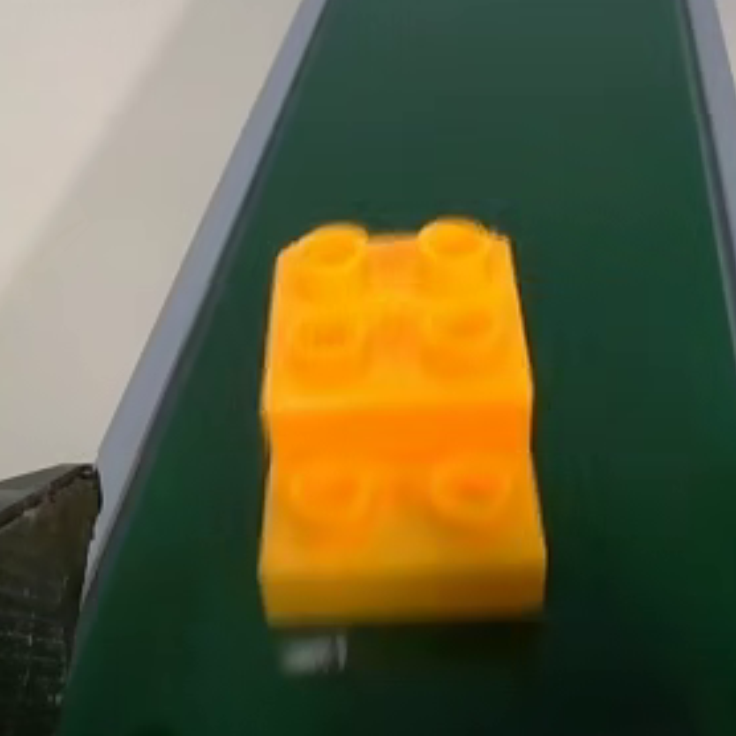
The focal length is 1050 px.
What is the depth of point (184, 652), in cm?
11.6
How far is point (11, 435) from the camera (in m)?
0.265
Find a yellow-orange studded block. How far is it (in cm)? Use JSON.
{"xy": [401, 419], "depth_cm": 11.3}
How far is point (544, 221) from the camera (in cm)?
17.2
